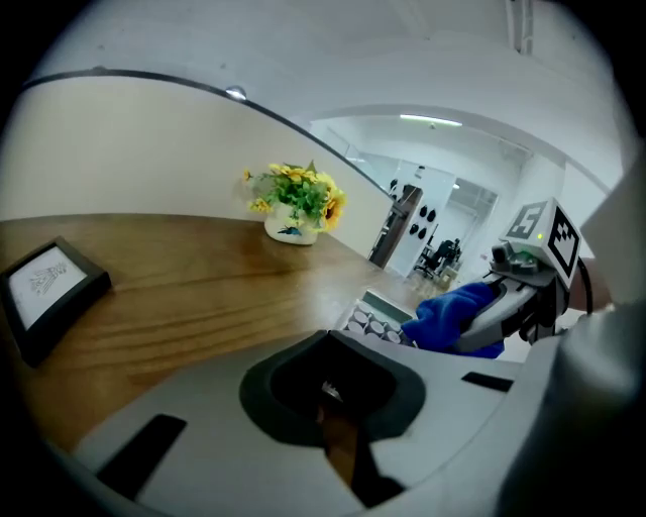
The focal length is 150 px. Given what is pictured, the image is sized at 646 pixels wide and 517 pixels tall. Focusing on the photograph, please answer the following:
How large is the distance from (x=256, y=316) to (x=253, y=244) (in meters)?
0.165

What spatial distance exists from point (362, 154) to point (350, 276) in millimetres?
4242

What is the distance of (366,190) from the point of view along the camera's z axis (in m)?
0.644

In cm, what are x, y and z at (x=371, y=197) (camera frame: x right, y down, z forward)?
(23.2, -29.0, 70.0)

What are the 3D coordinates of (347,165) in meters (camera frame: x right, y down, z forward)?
(0.083, -0.330, 0.497)

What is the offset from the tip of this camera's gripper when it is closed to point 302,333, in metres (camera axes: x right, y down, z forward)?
(-0.031, 0.026, 0.036)

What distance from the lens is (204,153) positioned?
22.5 centimetres

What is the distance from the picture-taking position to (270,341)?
124 mm

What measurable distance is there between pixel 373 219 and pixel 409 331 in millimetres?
768

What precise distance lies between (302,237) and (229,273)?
0.620ft

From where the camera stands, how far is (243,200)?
0.336 m

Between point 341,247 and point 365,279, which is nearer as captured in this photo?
point 365,279

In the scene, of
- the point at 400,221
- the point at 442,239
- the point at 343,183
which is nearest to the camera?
the point at 343,183

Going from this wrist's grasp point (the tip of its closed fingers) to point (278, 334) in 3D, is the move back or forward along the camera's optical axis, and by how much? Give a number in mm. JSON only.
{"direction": "forward", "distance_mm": 24}

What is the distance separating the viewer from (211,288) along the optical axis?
14.5cm

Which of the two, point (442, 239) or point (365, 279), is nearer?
point (365, 279)

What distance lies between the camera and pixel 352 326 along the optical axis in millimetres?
137

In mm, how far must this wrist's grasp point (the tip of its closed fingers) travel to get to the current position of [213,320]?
111

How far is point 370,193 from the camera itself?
2.226 ft

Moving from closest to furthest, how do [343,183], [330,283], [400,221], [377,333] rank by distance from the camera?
[377,333], [330,283], [343,183], [400,221]

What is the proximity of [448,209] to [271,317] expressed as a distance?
459.0 centimetres

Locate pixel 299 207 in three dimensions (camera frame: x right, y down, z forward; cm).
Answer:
(-4.6, -8.9, 26.6)

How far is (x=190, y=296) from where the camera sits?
0.123m

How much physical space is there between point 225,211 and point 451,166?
3.702 meters

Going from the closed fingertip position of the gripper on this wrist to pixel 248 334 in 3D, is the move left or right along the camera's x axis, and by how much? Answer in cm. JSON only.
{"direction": "left", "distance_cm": 7.7}

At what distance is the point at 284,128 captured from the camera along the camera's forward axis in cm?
30.1

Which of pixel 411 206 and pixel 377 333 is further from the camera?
pixel 411 206
